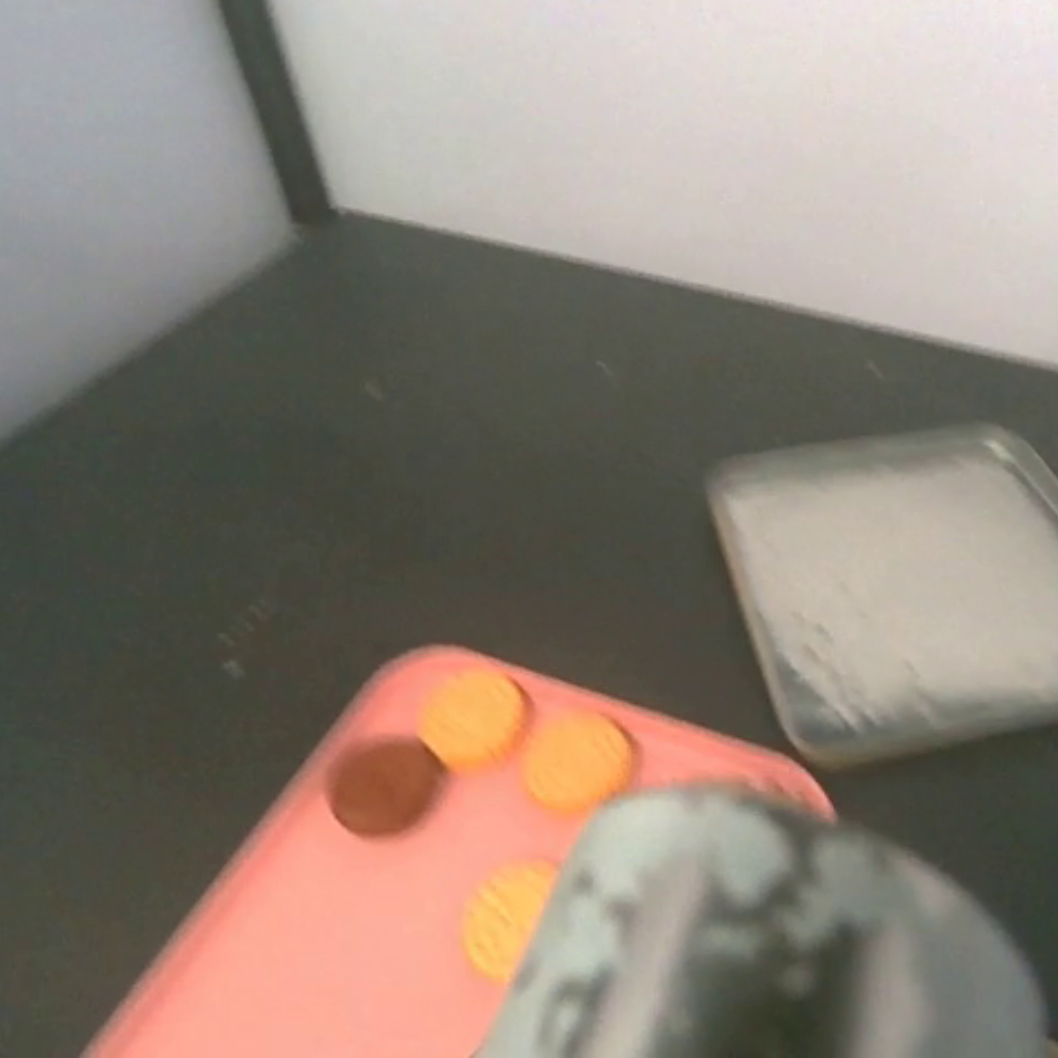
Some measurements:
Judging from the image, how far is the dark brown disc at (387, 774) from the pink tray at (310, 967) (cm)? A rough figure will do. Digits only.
8

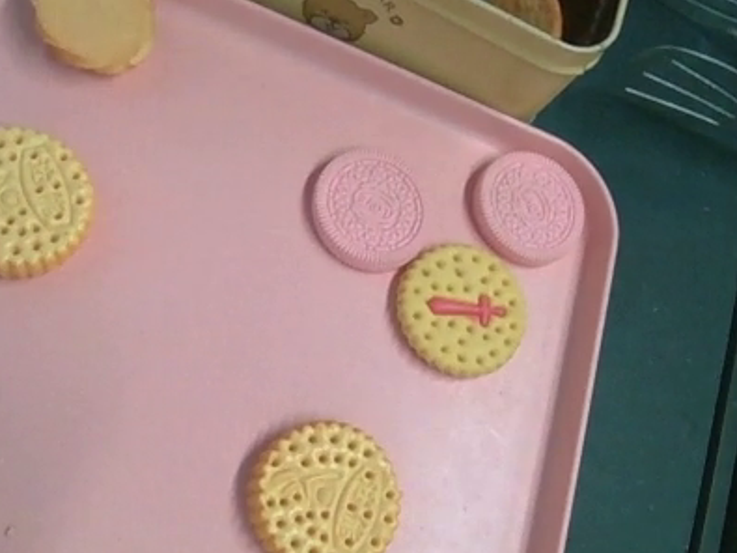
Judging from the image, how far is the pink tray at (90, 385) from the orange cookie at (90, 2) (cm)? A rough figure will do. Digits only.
13

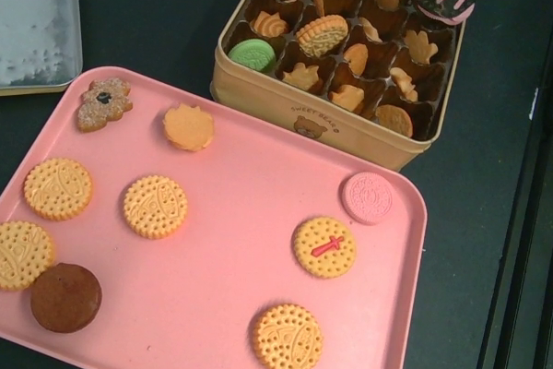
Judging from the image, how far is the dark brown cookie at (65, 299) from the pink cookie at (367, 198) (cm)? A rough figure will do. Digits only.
24

